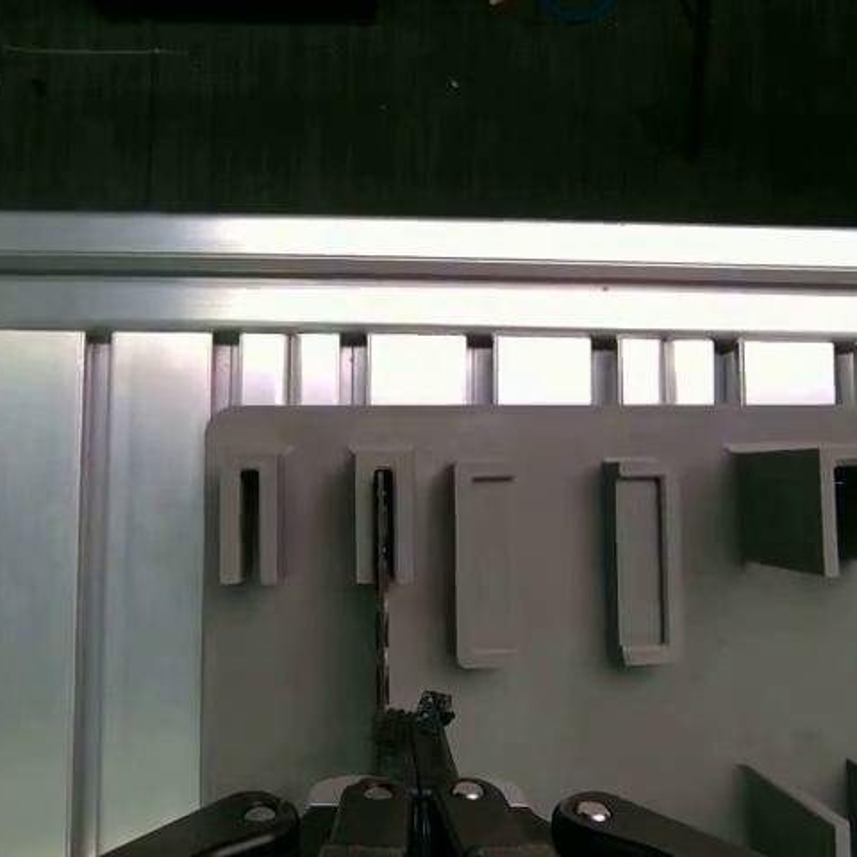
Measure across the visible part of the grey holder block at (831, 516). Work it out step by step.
Actual size ~ 3.2 cm
Edges: (831, 447), (831, 575)
Size in pixels = 575 - 447 = 128 px
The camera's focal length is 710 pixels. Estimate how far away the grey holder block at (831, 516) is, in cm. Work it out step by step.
Depth = focal length * actual size / size in pixels = 710 * 3.2 / 128 = 17.8 cm
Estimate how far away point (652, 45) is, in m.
1.091
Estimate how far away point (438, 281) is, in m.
0.224
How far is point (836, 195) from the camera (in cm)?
109.3
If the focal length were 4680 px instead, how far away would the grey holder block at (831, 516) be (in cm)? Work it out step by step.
Depth = focal length * actual size / size in pixels = 4680 * 3.2 / 128 = 117.0 cm
